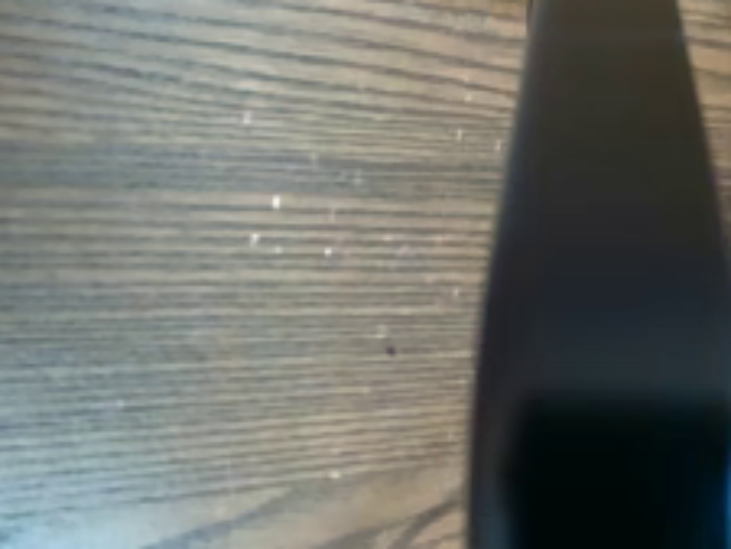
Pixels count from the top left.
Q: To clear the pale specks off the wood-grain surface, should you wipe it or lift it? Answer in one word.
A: Wipe
Q: nearer the camera? the point at (560, 121) or the point at (303, 24)
A: the point at (560, 121)
Q: I need to know: is the point at (498, 108) over 0.1 meters from the camera? Answer yes or no.
A: yes
Q: does the camera sit more than 0.09 meters from the spot at (609, 258)
Answer yes or no.
A: no
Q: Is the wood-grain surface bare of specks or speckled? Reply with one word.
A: Speckled
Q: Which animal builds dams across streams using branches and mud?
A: Beavers build dams across streams with branches and mud.
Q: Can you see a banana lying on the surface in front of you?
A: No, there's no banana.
